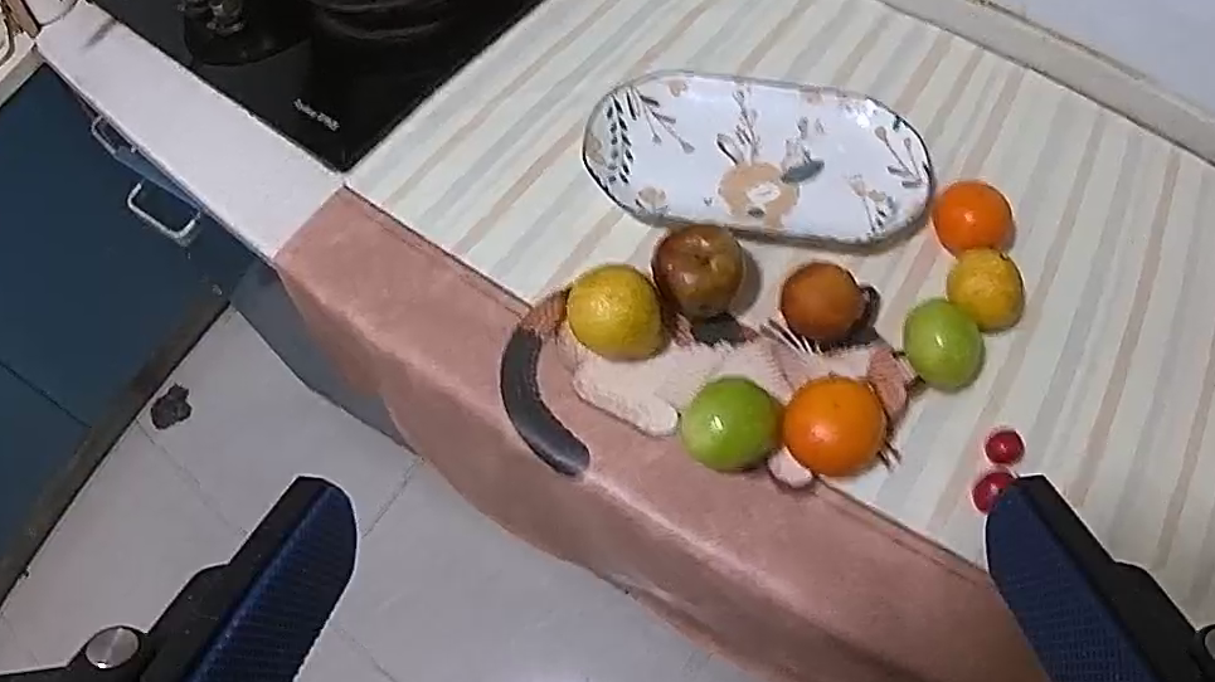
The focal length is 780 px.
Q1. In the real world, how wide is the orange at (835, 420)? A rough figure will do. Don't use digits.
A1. seven centimetres

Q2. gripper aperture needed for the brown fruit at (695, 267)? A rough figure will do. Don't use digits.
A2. six centimetres

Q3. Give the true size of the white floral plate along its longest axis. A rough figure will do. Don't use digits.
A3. twenty-eight centimetres

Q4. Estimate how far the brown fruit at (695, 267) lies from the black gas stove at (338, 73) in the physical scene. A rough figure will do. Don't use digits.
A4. forty-four centimetres

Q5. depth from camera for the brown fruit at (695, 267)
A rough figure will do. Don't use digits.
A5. fifty-one centimetres

